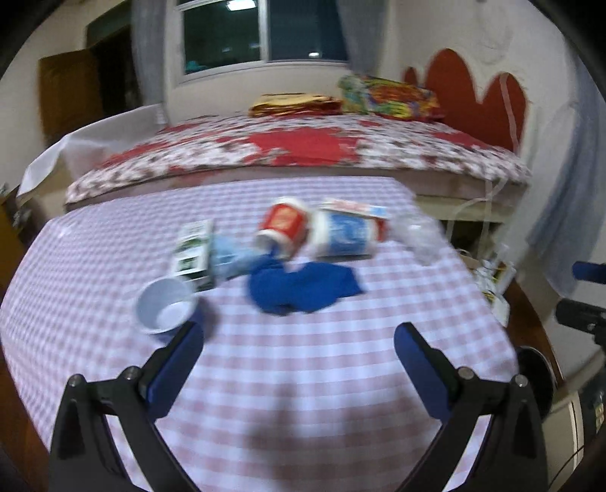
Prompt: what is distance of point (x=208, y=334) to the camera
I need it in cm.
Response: 25.0 centimeters

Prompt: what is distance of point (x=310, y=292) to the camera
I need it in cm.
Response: 26.7 centimeters

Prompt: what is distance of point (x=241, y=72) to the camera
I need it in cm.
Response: 153.3 centimeters

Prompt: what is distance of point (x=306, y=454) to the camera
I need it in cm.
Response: 14.6 centimeters

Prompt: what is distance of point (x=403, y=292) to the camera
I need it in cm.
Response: 28.0 centimeters

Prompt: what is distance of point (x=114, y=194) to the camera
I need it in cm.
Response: 57.9 centimeters

